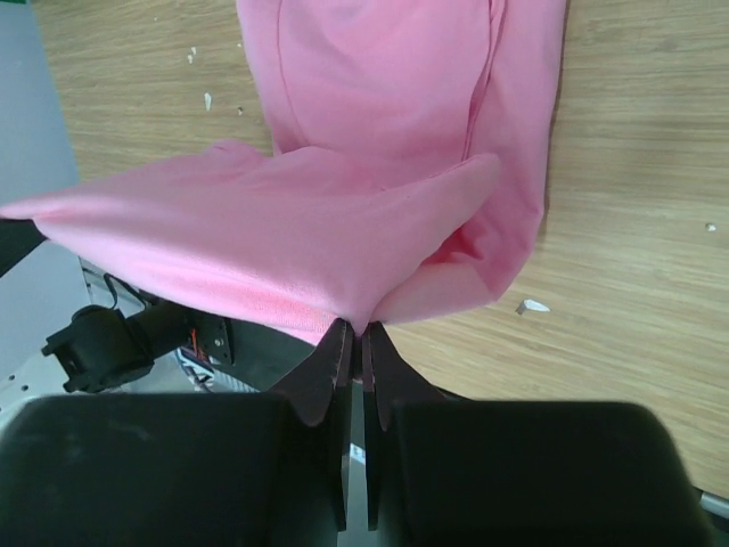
The camera is separated from point (710, 89) by 20.5 cm.
From the viewpoint of this photo, point (359, 270) is 15.4 cm away.
The distance between the lens and point (408, 424) is 3.5 cm.
Between point (359, 270) and point (612, 305), the distance is 18.7 cm.
The distance from point (204, 18) to point (710, 89) is 37.9 cm.
Measured from the camera, the closer of point (566, 45) and point (204, 18) is point (566, 45).
From where the picture was taken, point (103, 204) is about 23.2 cm away.
